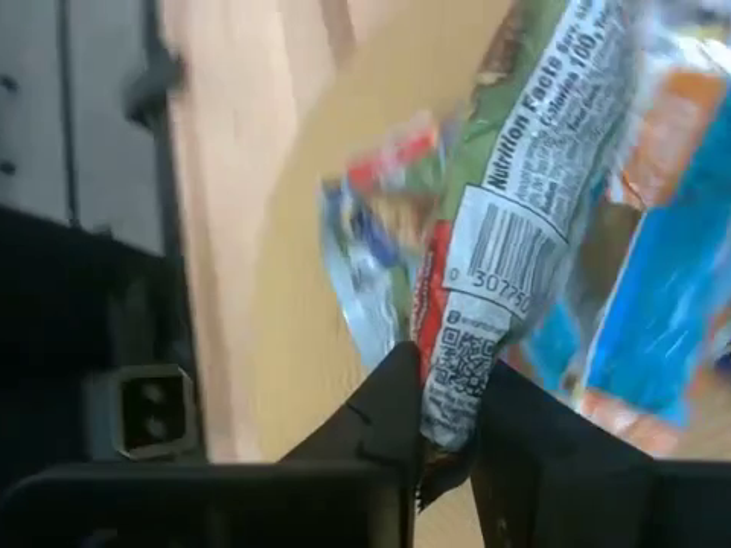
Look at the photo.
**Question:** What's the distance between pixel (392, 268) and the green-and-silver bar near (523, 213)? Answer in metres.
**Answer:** 0.131 m

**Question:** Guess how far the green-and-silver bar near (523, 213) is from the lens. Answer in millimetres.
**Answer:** 87 mm

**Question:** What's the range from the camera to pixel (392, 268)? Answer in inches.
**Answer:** 8.5 in

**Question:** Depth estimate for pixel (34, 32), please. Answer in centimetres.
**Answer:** 215.1 cm

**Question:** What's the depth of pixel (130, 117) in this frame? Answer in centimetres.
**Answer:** 35.8 cm

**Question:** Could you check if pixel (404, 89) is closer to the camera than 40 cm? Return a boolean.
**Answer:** true

